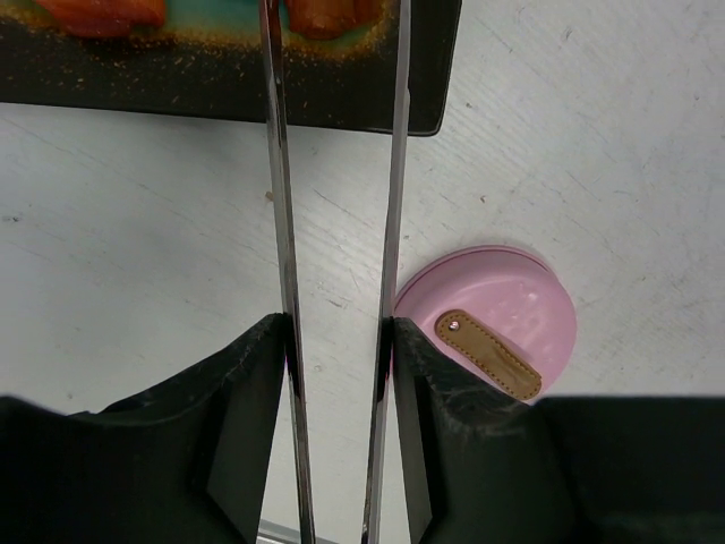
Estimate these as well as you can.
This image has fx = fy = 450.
please estimate depth for the spot at pixel x=101, y=181
Use cm. Tell me briefly. Answer: The spot at pixel x=101, y=181 sits about 20.2 centimeters away.
Does the spot at pixel x=195, y=375 or the spot at pixel x=102, y=125 sit farther from the camera? Tell me briefly. Answer: Farther: the spot at pixel x=102, y=125
What's the distance to the spot at pixel x=415, y=56 from the camera position in cm? Tell me briefly. Answer: The spot at pixel x=415, y=56 sits about 17.4 centimeters away.
What's the depth to the spot at pixel x=229, y=486 in cm? Tell me briefly. Answer: 9.2 centimeters.
The spot at pixel x=705, y=178 is it farther from camera than the spot at pixel x=424, y=54? Yes or no? Answer: Yes
